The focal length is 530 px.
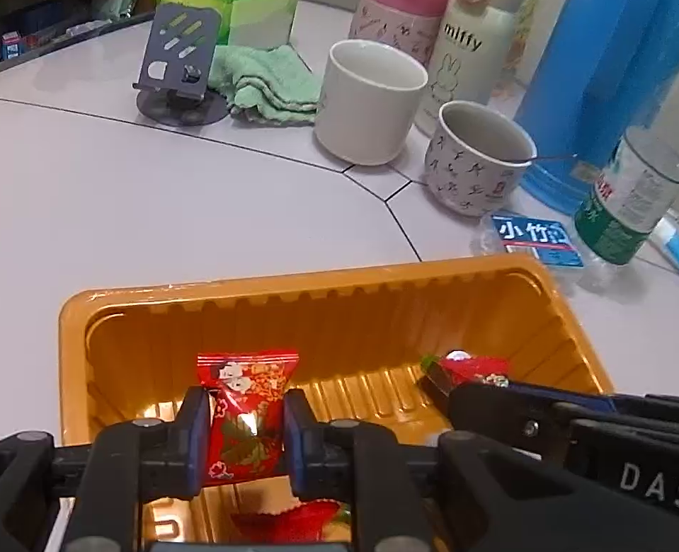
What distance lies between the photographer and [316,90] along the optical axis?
1.576 feet

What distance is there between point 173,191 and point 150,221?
1.47 inches

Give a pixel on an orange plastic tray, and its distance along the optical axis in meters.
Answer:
(333, 289), 0.264 meters

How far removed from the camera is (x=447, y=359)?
30.2 centimetres

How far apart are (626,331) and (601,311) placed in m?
0.030

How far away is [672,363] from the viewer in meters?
0.399

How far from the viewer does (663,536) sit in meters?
0.059

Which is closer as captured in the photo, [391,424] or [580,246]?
[391,424]

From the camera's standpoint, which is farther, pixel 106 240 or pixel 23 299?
pixel 106 240

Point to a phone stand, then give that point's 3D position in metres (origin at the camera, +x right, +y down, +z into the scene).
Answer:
(177, 63), at (-0.130, -0.179, 0.402)

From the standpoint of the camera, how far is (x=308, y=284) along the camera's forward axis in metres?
0.260

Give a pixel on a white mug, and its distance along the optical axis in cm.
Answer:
(369, 100), 39.5 cm

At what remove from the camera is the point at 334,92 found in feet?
1.330

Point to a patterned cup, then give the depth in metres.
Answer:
[474, 155], 0.383 metres

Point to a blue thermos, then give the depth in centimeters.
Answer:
(624, 29), 33.3 centimeters

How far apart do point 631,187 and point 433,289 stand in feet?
0.636

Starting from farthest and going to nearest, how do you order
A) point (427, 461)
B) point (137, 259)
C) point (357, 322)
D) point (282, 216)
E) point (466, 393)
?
1. point (282, 216)
2. point (137, 259)
3. point (357, 322)
4. point (466, 393)
5. point (427, 461)

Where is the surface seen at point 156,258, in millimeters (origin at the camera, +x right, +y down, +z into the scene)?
(-120, -12, 335)

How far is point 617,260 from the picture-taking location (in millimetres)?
394

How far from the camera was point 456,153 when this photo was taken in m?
0.394

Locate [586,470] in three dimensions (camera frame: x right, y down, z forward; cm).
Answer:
(6.3, 4.7, 11.4)

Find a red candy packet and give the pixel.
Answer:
[244, 403]

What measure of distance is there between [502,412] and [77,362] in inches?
6.62
